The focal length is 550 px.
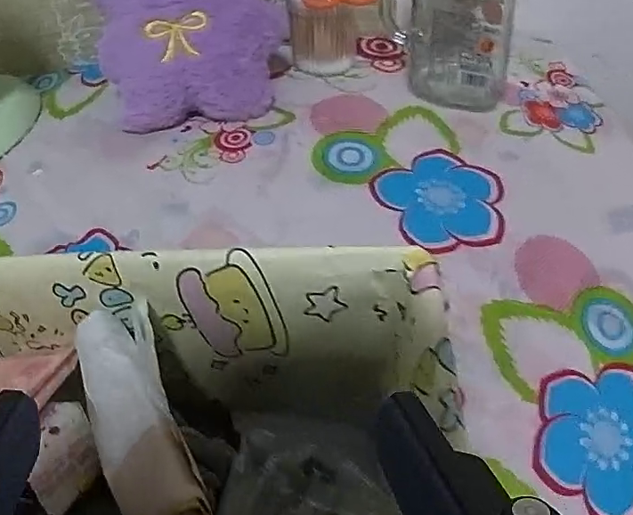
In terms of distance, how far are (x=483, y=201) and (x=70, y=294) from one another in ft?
0.811

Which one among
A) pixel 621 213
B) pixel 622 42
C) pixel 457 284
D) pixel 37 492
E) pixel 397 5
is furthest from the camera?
pixel 622 42

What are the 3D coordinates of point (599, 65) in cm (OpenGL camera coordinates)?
(32.0, 20.3, -51.9)

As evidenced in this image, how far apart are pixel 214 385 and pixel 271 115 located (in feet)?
0.806

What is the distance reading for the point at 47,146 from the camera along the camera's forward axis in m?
0.387

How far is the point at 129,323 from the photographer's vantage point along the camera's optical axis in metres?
0.178

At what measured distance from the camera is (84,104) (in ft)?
1.396

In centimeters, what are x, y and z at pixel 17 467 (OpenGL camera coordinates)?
(-5.5, -4.1, -8.7)

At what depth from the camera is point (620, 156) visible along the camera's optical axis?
360 millimetres

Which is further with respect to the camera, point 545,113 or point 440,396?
point 545,113

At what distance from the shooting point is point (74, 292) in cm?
17.0

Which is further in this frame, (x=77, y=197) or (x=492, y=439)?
(x=77, y=197)

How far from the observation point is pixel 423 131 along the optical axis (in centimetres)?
37.8

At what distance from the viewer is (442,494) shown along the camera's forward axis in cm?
8.4

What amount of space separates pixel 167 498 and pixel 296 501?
3.2cm

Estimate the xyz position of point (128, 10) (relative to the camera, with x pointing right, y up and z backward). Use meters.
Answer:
(-0.126, 0.177, -0.343)

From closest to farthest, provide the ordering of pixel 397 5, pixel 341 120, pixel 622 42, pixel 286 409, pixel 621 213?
pixel 286 409 < pixel 621 213 < pixel 341 120 < pixel 397 5 < pixel 622 42

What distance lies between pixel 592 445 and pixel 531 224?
14.0cm

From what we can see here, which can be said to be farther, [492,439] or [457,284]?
[457,284]

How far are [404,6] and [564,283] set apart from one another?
0.279 m

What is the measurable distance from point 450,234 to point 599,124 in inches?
7.68

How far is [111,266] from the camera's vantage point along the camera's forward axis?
0.549 ft

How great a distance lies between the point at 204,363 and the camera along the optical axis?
195 millimetres
